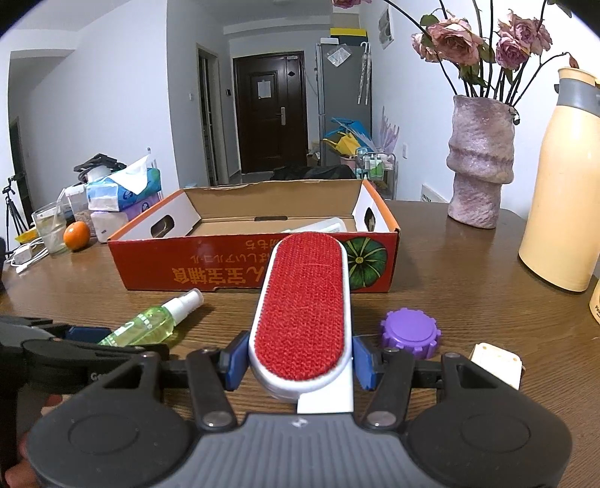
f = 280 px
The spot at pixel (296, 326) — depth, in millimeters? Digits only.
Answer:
129
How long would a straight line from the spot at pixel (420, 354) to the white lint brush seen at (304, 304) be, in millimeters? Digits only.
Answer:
119
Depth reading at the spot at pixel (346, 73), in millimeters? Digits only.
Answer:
2312
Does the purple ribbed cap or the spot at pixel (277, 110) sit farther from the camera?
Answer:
spot at pixel (277, 110)
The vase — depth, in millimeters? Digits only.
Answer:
375
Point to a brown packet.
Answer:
not in view
